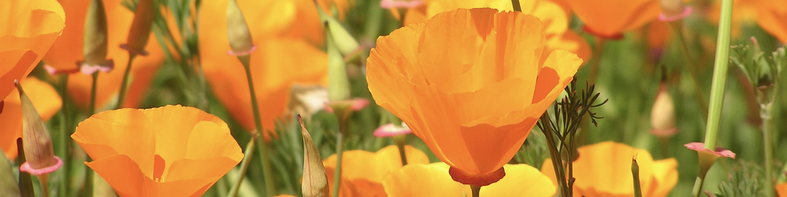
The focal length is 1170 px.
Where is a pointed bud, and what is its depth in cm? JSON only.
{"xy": [35, 139], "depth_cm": 30.1}
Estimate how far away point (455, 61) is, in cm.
29.0
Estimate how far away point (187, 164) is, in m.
0.293
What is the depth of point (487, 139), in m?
0.284
